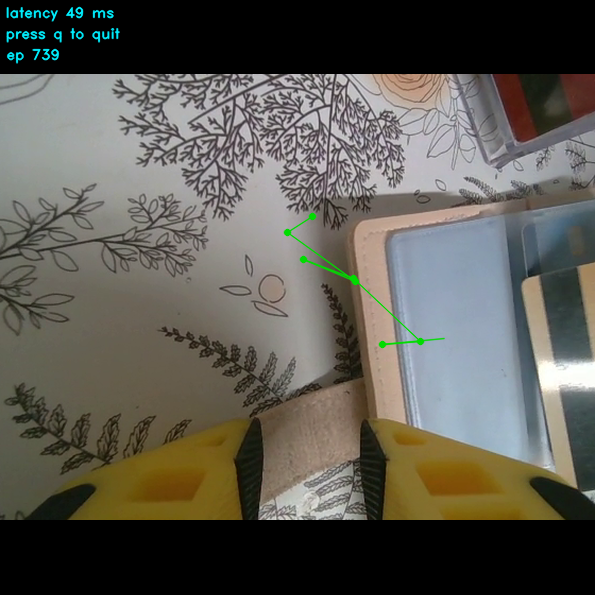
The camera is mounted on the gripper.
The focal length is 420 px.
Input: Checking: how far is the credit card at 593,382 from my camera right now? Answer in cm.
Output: ~14.5 centimeters
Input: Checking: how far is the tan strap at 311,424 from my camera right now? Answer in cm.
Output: ~11.1 centimeters
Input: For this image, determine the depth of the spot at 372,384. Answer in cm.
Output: ~10.7 centimeters
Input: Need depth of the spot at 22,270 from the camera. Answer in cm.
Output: ~7.7 centimeters
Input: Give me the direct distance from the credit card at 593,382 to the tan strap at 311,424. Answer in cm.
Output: ~10.7 centimeters
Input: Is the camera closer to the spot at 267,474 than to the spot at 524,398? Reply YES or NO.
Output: YES
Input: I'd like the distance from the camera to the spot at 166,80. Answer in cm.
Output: ~8.9 centimeters
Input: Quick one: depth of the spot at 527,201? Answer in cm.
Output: ~16.1 centimeters
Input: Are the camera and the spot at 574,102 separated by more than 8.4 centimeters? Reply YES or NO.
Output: YES
